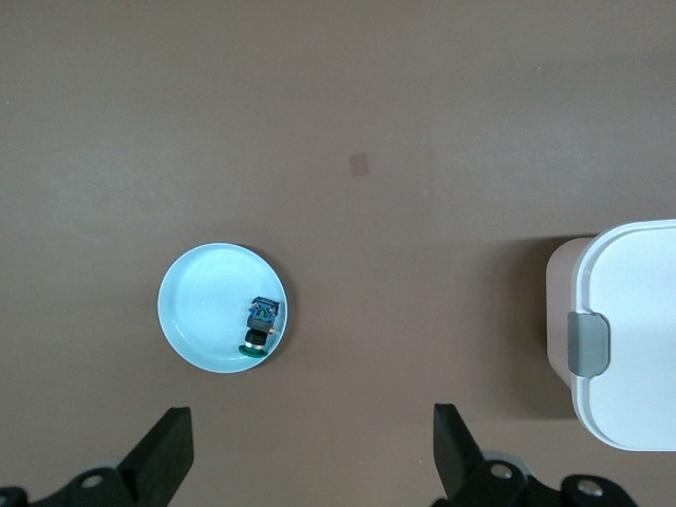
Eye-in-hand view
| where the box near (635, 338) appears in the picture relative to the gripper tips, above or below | Above |
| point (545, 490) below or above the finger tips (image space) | Below |
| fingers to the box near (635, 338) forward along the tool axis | 24.0 cm |
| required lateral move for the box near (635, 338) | Right |
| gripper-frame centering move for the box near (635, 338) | 30.4 cm right, 3.9 cm down |
